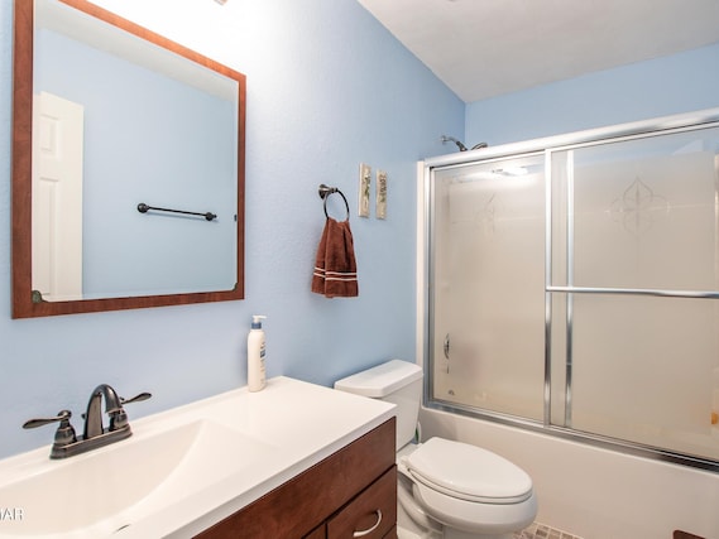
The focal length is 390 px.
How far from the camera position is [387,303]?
193 centimetres

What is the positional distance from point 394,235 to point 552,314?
34.0 inches

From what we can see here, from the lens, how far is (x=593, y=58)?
214cm

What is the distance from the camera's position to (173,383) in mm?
1040

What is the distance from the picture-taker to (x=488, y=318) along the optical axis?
2.06 m

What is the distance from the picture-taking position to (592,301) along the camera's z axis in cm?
177

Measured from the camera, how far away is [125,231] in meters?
0.96

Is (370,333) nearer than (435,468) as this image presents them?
No

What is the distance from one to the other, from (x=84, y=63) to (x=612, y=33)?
2.25 metres

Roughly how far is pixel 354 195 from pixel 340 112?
34cm

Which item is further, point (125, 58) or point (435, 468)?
point (435, 468)

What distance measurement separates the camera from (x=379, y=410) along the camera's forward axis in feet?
3.34

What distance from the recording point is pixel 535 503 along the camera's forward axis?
1341 mm

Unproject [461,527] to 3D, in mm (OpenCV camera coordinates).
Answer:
(351, 878, 1309)

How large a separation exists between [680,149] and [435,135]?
1211 mm

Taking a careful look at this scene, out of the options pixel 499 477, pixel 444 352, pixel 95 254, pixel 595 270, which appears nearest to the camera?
pixel 95 254

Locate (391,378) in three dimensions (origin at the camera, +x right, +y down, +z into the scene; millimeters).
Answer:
(134, 451, 1604)

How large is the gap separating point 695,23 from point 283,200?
2.14m

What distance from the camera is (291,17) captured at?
137 centimetres

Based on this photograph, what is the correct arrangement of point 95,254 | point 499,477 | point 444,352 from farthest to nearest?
point 444,352 → point 499,477 → point 95,254

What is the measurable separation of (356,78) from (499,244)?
107cm

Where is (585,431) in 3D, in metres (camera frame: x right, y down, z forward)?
(1.05, 0.75, 1.76)

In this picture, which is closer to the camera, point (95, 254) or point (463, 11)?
point (95, 254)
